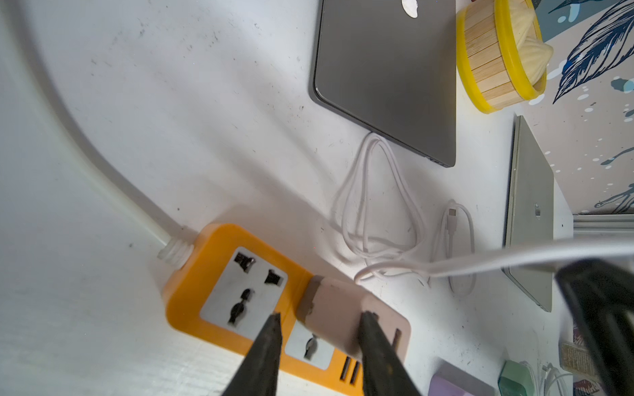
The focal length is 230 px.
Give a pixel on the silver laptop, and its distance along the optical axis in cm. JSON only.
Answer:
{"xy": [531, 213], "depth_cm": 42.7}

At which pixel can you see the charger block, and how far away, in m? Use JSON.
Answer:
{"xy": [342, 297], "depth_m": 0.108}

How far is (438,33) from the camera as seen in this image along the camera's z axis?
0.28 meters

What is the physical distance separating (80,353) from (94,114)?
0.341 feet

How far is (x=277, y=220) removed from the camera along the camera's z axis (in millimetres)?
159

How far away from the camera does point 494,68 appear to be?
31.0cm

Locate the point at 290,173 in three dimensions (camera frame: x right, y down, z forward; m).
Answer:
(-0.020, -0.017, 0.167)

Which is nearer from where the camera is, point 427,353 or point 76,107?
point 76,107

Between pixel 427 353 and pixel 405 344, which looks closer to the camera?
pixel 405 344

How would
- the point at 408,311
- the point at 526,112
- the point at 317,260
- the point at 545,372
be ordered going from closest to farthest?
the point at 317,260, the point at 408,311, the point at 545,372, the point at 526,112

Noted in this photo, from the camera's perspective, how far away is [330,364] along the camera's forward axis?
0.14m

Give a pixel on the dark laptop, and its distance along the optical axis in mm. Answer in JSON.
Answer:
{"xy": [384, 76], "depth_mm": 219}

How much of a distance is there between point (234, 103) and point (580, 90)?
0.69 metres

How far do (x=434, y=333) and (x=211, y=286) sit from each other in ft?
0.81

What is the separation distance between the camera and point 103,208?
0.11 metres

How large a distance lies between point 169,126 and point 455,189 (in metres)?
0.32

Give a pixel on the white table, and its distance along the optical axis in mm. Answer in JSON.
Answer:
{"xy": [168, 118], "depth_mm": 128}

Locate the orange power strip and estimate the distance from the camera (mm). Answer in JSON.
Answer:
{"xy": [186, 294], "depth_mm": 101}

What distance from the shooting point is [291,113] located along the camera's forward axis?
17.2 centimetres

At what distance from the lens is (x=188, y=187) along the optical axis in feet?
0.43

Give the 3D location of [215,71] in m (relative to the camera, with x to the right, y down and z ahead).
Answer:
(-0.065, -0.076, 0.144)

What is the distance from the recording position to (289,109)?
171 mm
